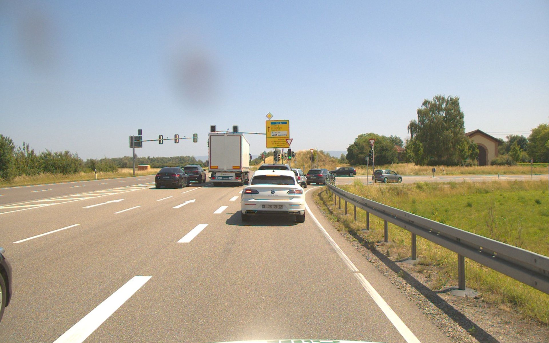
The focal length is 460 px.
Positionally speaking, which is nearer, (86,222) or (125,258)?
(125,258)

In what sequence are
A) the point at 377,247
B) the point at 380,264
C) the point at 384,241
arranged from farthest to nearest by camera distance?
the point at 384,241 > the point at 377,247 > the point at 380,264

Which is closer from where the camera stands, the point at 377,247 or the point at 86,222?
the point at 377,247

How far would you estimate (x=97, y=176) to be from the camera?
52.2m

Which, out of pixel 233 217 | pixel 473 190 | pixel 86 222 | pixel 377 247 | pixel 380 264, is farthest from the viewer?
pixel 473 190

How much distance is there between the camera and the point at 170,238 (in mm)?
9903

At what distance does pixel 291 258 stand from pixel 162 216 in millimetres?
7789

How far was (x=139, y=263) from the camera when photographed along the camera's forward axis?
7.28 meters

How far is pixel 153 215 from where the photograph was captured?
48.4ft

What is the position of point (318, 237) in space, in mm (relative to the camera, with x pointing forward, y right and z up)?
(10209, 884, -1455)

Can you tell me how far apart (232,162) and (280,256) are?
27392mm

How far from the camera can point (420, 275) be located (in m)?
6.78

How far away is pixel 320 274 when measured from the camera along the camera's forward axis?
6635mm

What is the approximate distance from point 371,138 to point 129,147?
42.8m

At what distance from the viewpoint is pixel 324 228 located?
38.6 feet

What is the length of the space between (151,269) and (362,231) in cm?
608

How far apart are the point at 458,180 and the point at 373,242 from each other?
5002 cm

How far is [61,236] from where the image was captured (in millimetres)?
10142

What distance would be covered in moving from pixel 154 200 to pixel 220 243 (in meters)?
13.0

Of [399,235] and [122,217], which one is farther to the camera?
[122,217]

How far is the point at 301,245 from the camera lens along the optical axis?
9088 millimetres

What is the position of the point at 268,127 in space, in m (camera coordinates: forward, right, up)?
(52.13, -1.17, 4.45)

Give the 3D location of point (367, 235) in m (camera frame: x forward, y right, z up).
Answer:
(11.03, 2.11, -1.52)
